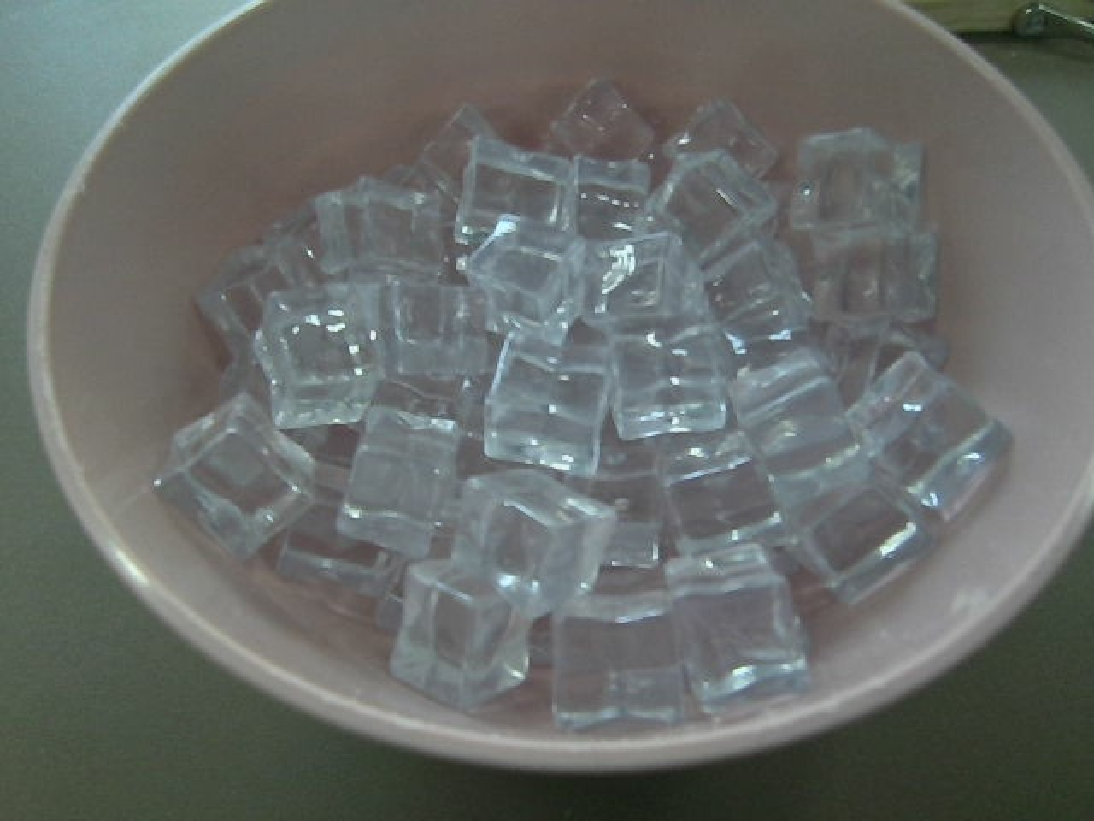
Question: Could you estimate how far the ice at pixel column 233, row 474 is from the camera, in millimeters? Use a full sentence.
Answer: Relative to the camera, the ice at pixel column 233, row 474 sits at a depth of 167 millimeters.

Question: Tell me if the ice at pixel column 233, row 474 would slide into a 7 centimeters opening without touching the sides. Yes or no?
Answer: yes

